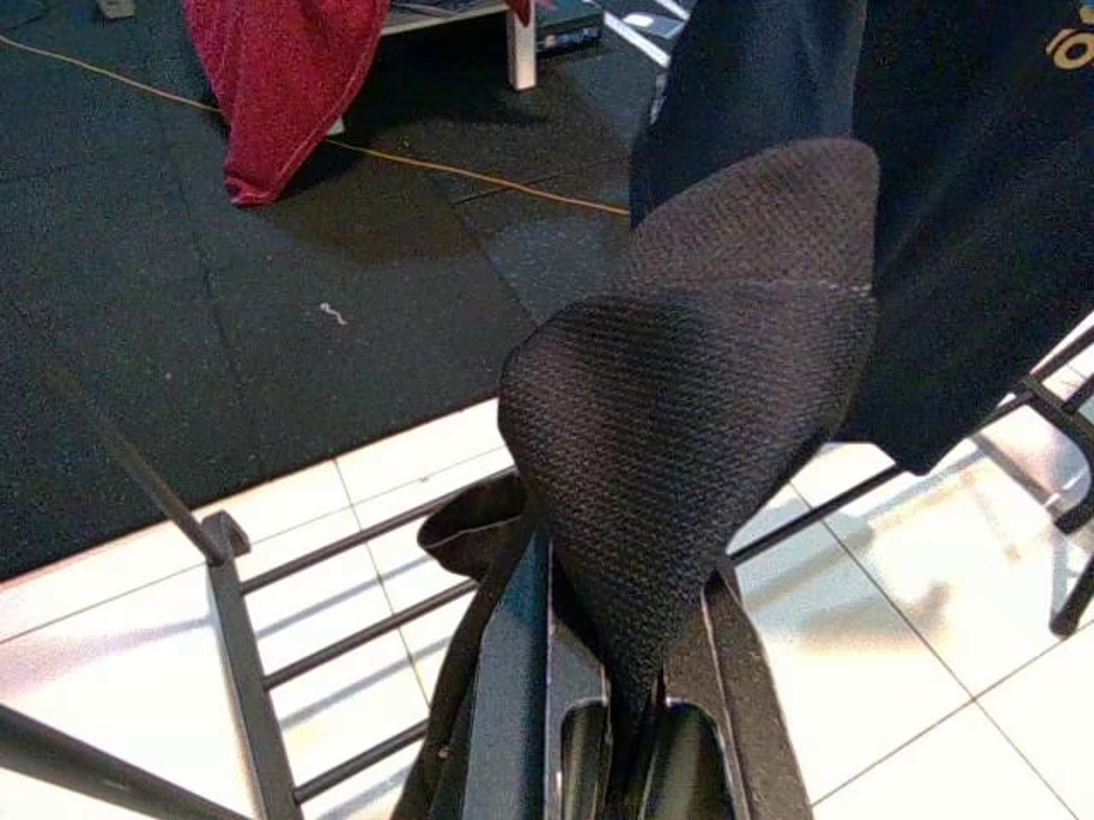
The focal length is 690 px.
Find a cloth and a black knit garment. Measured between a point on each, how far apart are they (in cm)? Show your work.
Cloth: at (279, 43), depth ≈ 110.3 cm
Black knit garment: at (670, 400), depth ≈ 6.9 cm
Offset in the image plane ≈ 73.3 cm
Depth offset = 110.3 - 6.9 = 103.4 cm
Total distance = √(offset in the image plane² + depth offset²) = √(73.3² + 103.4²) = 126.7 cm
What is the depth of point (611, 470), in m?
0.071
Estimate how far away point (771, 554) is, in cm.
86.2
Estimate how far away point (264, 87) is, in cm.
113.9
